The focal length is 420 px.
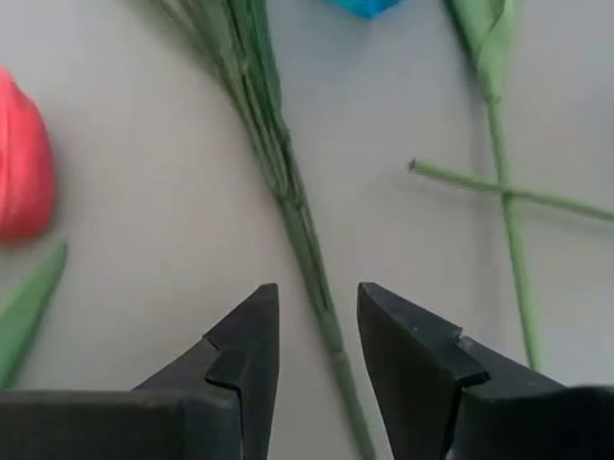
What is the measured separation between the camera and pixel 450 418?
62mm

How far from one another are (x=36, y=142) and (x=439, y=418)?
116mm

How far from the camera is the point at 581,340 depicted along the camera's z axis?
196 millimetres

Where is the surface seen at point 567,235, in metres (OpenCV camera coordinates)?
(0.124, 0.003, 0.206)

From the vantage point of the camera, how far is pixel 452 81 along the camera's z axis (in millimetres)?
199

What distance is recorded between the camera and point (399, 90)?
0.186 m

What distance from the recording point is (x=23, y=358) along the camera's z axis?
0.112m

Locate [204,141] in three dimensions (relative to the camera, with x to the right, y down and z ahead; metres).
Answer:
(-0.037, -0.032, 0.147)

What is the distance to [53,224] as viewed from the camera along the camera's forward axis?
122 millimetres

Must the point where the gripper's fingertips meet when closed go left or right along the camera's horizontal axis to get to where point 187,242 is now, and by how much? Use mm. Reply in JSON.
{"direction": "left", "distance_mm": 42}

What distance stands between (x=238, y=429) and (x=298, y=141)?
0.120 metres

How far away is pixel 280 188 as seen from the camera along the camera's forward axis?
15.2 centimetres

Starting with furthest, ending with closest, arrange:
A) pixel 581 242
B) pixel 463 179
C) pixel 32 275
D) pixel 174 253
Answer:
pixel 581 242, pixel 463 179, pixel 174 253, pixel 32 275

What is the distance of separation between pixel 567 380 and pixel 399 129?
0.133 meters

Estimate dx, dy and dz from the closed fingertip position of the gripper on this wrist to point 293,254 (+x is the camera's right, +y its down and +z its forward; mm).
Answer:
(-7, -11, 41)

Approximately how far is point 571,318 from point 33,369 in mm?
216

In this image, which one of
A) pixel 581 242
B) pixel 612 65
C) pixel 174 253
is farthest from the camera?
pixel 612 65

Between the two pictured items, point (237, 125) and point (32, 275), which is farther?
point (237, 125)

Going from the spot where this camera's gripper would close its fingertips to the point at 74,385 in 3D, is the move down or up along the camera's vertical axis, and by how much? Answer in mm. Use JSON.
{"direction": "down", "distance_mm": 26}

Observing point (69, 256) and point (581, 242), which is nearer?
point (69, 256)

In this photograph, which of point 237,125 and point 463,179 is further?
point 463,179

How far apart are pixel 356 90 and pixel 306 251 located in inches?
2.91

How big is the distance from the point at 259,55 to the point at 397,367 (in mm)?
121

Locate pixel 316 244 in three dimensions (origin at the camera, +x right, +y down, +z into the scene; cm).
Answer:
(0.3, 0.5, 15.5)

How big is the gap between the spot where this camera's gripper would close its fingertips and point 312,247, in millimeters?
47

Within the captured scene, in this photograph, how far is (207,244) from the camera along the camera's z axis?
140mm

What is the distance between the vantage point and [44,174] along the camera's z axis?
111 mm
